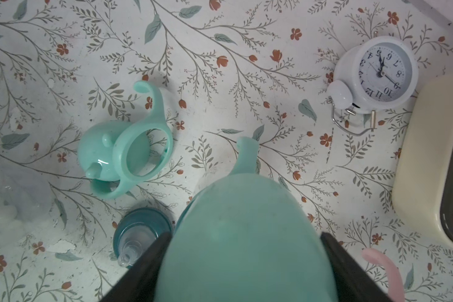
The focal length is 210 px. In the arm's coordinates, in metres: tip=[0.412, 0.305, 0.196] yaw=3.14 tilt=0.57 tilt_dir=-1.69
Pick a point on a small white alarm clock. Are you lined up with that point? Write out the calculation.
Small white alarm clock: at (375, 71)
Spot straight below the gripper: (236, 185)
Error right in the picture ≈ 0.170 m
Error up in the picture ≈ 0.133 m
Picture right, in the arm's axes = (cos(yaw), sin(yaw)) = (cos(3.14), sin(3.14)) = (-1.000, 0.002)
Picture up, in the arm's axes = (-sin(yaw), cos(yaw)) = (-0.002, -1.000)
Move = error right × picture right + error up × picture up = 0.170 × (-1.000, 0.002) + 0.133 × (-0.002, -1.000) = (-0.170, -0.133) m
Target = tip + move = (0.412, 0.305) + (-0.170, -0.133) = (0.242, 0.172) m
Length of the move = √((-0.170)² + (-0.133)²) = 0.216 m
Lined up (within 0.02 m)? 0.216 ≥ 0.02, so no
